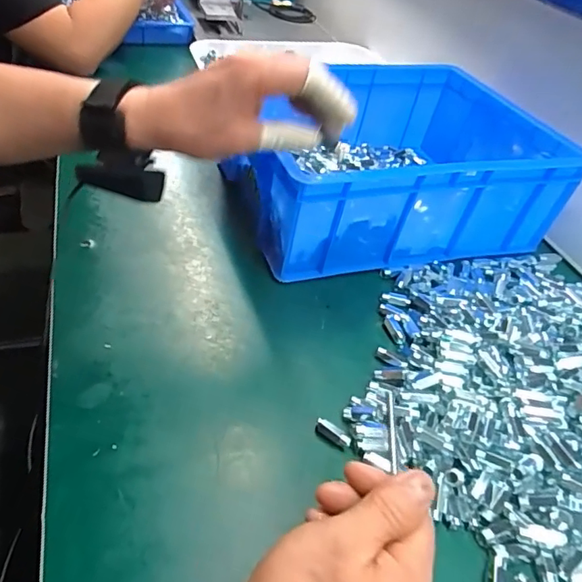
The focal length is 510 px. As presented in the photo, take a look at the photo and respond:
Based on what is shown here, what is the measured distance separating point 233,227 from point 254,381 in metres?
0.20

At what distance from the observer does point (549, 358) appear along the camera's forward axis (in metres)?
0.45

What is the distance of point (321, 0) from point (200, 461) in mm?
999

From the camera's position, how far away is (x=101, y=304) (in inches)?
17.92

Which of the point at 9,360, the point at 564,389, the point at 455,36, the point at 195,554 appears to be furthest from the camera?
the point at 9,360

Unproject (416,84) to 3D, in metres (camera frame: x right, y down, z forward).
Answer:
(0.166, -0.282, 0.688)

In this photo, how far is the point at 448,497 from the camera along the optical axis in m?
0.38

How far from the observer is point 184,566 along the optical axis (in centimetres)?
32.8

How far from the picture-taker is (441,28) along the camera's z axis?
0.77m

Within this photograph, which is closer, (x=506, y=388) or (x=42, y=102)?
(x=42, y=102)

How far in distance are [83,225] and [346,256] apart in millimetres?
283

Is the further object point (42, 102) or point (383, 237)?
point (383, 237)

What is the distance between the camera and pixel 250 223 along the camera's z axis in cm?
55.9

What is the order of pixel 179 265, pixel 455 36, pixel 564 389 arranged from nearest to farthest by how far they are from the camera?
pixel 564 389, pixel 179 265, pixel 455 36

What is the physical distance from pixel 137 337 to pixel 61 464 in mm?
124

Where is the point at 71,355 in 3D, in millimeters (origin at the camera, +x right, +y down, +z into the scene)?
(-186, 53, 411)

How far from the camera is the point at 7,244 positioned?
1493mm

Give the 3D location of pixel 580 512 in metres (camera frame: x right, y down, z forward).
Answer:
(0.189, 0.145, 0.381)

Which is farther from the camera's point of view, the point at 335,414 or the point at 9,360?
the point at 9,360

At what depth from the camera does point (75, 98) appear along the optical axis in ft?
1.18

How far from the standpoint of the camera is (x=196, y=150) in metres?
0.35

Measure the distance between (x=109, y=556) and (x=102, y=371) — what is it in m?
0.14

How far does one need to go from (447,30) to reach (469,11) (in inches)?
2.21
